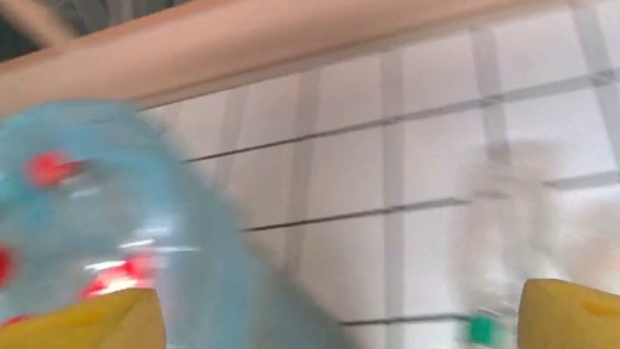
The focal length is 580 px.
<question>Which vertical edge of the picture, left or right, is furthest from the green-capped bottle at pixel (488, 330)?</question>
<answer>left</answer>
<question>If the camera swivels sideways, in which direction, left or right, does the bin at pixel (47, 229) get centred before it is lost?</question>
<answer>left</answer>
